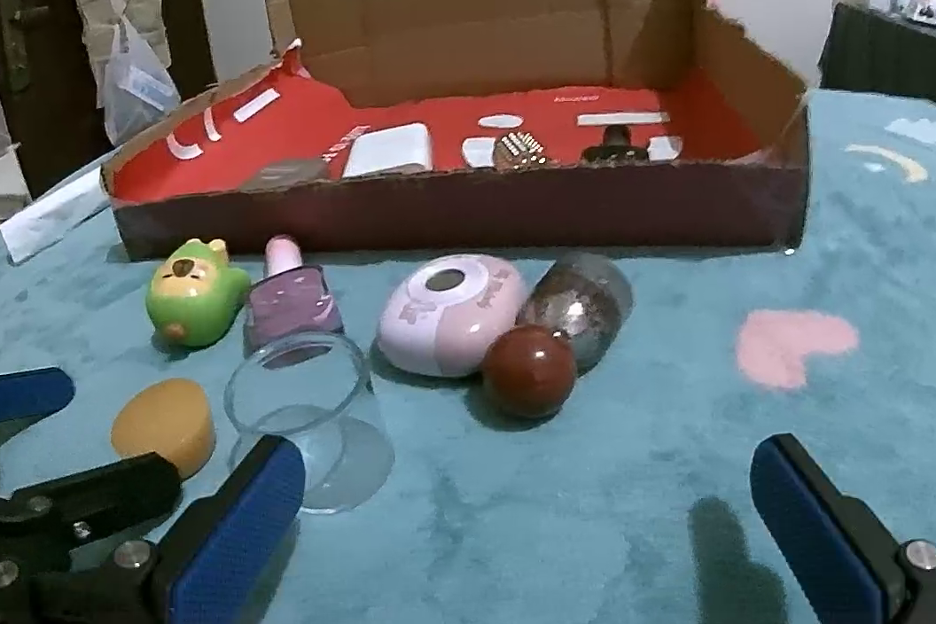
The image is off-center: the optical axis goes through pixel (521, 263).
Give the pink heart's coordinates in the camera frame, in metres, with axes x right, y up, z backward. Answer: (0.089, -0.021, -0.163)
What is the 3D position of the speckled egg relative to the camera, given as x, y, z in metres with axes x right, y up, z backward? Answer: (0.017, -0.006, -0.160)
Please state where the green toy is relative to the camera as three numbers (x, y, z) in metres, using axes x right, y up, z backward. Answer: (-0.126, -0.004, -0.182)
With axes x right, y up, z backward, give the vector in metres that goes from the camera to the dark red ball. Answer: (0.001, -0.024, -0.142)
How is the orange disc positioned relative to the camera? Give its x, y, z in metres, where the axes are x right, y up, z backward. Answer: (-0.108, -0.043, -0.134)
